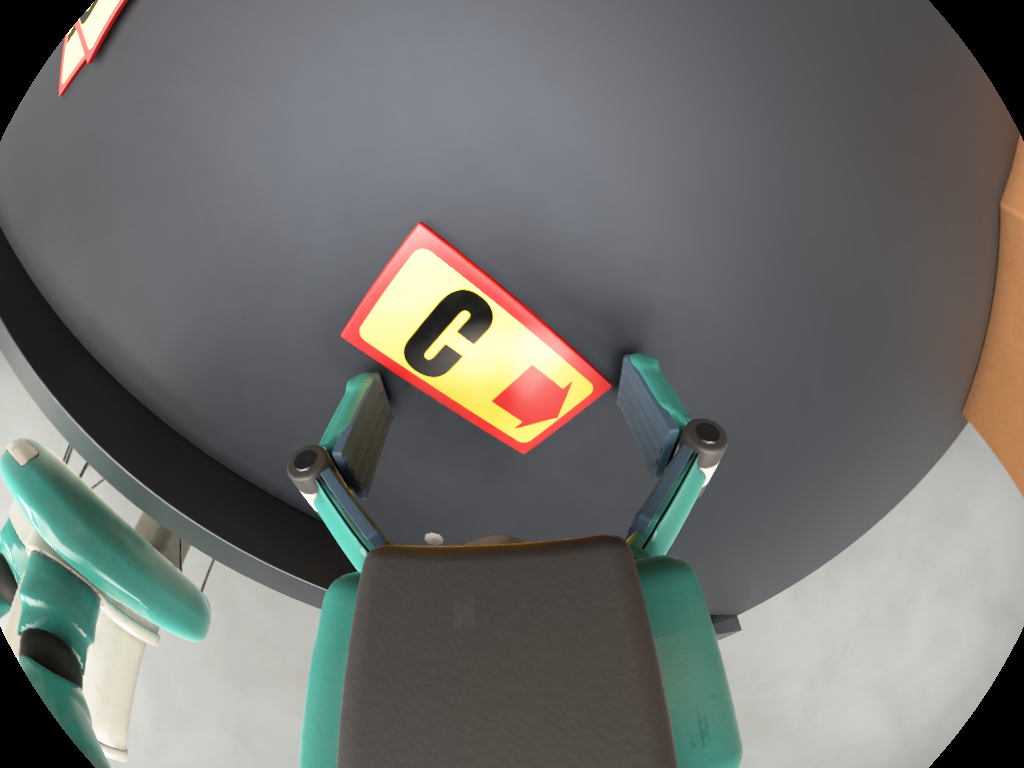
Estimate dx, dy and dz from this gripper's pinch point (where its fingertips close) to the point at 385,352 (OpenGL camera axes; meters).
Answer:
(-0.045, 0.013, 0.010)

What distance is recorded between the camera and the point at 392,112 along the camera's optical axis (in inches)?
3.10

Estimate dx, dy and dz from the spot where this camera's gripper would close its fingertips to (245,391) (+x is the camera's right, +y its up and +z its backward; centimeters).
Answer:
(-13.3, -0.3, -0.2)

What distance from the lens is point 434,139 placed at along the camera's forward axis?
0.09m

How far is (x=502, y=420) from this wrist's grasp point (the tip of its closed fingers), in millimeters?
20

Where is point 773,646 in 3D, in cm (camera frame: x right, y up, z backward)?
(130.2, -130.7, -97.5)

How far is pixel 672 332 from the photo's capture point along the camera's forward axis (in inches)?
5.15

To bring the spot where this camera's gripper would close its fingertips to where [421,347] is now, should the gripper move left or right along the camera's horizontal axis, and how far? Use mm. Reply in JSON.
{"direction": "left", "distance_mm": 31}

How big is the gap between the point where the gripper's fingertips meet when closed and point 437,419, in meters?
0.04

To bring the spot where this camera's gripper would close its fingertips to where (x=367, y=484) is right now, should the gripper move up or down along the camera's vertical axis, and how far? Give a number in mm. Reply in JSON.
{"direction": "down", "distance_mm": 34}

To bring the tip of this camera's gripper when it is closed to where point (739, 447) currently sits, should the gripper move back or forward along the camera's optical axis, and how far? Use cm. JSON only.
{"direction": "forward", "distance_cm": 4.3}

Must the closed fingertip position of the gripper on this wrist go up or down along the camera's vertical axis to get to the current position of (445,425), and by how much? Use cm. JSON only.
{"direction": "down", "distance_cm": 1.8}

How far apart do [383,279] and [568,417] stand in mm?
96

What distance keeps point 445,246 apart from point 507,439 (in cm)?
9.0

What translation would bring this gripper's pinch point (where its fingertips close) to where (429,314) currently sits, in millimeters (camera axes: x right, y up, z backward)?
(-26, 26, 18)

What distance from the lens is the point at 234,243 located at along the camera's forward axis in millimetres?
96

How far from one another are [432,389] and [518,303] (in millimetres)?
51

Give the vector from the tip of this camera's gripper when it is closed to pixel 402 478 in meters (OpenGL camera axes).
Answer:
(-0.057, -0.051, -0.041)

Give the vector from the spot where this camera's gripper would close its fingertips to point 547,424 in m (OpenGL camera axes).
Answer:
(0.020, -0.017, -0.016)

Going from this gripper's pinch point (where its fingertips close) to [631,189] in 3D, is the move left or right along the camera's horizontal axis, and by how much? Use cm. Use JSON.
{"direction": "right", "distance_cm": 4.4}
